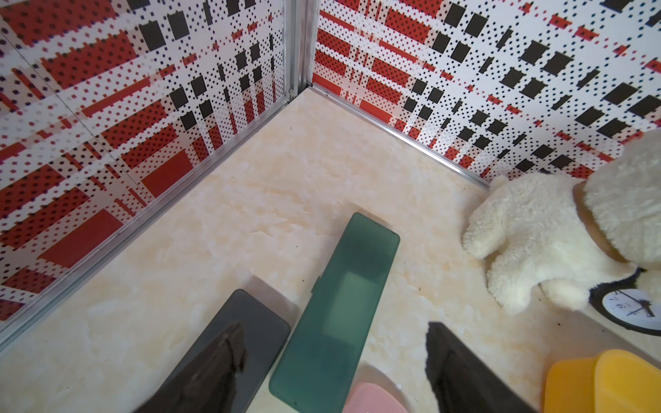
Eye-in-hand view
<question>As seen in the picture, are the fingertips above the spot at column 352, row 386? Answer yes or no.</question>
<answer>Yes.</answer>
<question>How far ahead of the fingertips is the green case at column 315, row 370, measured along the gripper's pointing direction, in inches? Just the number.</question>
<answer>2.6</answer>
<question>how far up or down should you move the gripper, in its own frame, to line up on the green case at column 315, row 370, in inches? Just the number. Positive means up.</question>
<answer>-5.5</answer>
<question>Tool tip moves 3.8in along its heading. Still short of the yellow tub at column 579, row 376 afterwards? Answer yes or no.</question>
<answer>No.</answer>
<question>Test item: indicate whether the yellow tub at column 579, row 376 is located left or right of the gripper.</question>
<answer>right</answer>
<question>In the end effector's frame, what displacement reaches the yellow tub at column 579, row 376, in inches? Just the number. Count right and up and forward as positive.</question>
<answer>(9.4, -6.1, 2.7)</answer>
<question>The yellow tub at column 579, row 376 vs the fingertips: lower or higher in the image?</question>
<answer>Lower.</answer>
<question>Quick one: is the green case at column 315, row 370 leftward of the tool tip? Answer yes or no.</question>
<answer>Yes.</answer>
